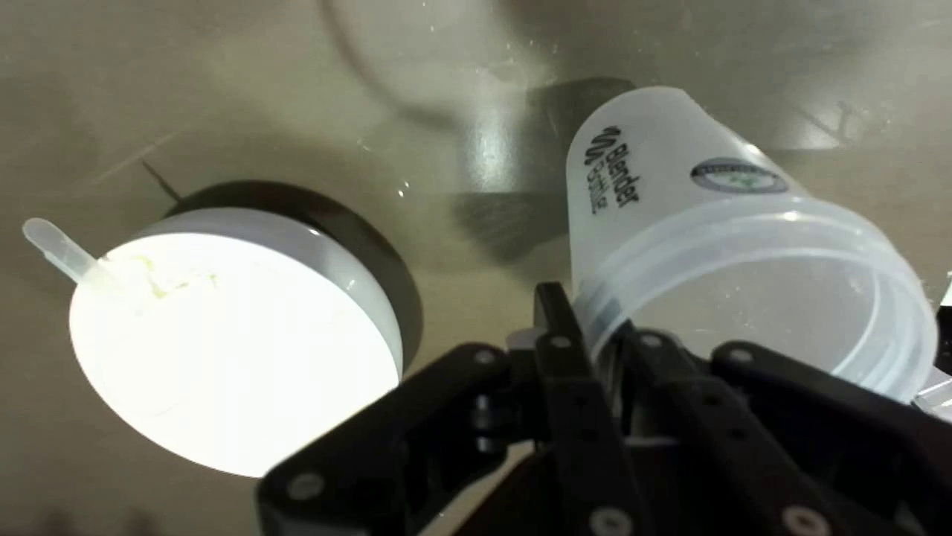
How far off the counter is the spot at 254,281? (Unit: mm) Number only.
63
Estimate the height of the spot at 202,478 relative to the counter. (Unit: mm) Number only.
0
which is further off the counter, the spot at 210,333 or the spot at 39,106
spot at 210,333
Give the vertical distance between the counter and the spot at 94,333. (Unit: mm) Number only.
67
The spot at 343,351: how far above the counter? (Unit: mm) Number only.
65
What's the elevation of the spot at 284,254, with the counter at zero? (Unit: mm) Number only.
62
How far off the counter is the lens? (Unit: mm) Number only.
264
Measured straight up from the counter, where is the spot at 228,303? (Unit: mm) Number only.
64
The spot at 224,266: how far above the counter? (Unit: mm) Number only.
64
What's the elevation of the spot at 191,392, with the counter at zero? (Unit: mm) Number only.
63
